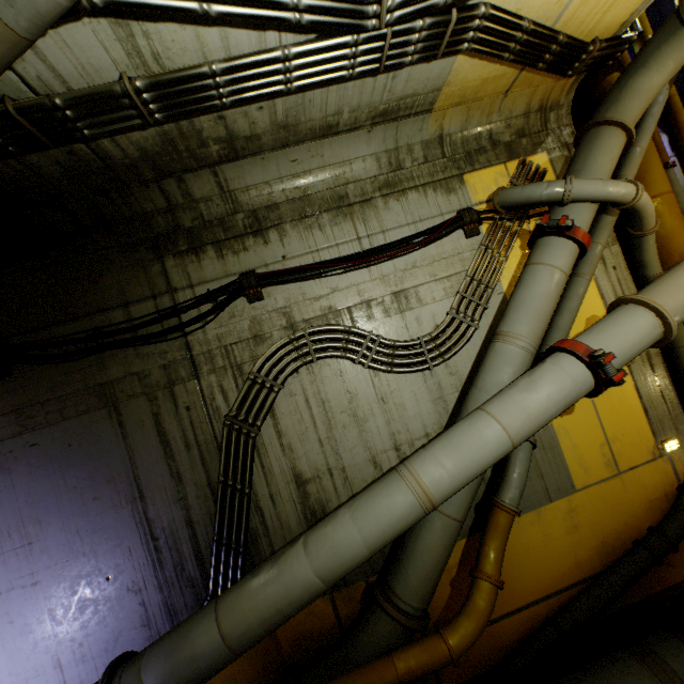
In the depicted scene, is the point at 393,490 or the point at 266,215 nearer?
the point at 393,490

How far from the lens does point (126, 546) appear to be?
392 cm

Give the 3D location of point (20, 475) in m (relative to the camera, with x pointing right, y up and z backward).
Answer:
(-3.65, -1.51, -3.89)

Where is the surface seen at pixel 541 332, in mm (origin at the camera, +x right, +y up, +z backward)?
(2255, 103, -3869)

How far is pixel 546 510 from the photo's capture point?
441 centimetres

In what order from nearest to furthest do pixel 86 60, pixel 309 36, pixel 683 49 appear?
pixel 86 60 < pixel 309 36 < pixel 683 49

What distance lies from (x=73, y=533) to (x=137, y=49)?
4787 millimetres

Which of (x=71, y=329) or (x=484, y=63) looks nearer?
(x=484, y=63)

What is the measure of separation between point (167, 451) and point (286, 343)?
1.90 meters

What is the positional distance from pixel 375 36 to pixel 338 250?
83.5 inches

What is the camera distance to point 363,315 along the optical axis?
14.5 feet

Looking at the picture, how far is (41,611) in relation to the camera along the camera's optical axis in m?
3.78

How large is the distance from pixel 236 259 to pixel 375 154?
229 cm

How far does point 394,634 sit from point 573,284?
4463 mm

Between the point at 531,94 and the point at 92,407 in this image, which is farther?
the point at 531,94

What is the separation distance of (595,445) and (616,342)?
75.2 inches

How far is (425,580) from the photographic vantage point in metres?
3.47

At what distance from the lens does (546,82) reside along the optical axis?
4484mm

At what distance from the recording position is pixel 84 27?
88.9 inches

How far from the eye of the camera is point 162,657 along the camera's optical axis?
2.83 m

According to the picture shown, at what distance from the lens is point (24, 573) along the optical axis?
150 inches

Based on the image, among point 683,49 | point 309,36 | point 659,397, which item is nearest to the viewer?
point 309,36

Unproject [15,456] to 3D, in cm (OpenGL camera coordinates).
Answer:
(-372, -131, -390)
